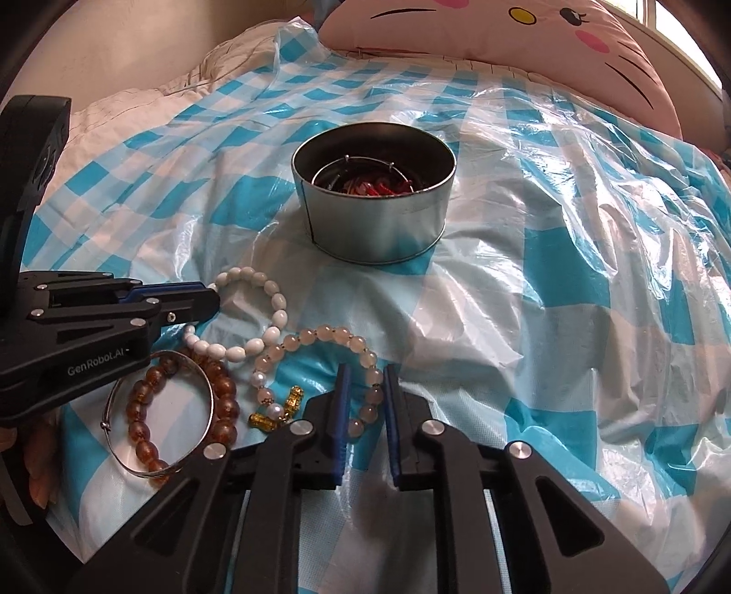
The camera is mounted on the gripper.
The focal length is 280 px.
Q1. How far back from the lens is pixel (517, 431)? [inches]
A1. around 4.0 inches

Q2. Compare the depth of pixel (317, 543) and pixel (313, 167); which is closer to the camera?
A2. pixel (317, 543)

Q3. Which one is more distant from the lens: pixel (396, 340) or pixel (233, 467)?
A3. pixel (396, 340)

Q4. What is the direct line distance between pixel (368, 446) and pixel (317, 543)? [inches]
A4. around 1.7 inches

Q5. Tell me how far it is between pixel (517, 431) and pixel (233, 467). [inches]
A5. around 4.3 inches

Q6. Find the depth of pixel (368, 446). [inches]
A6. around 3.9 inches

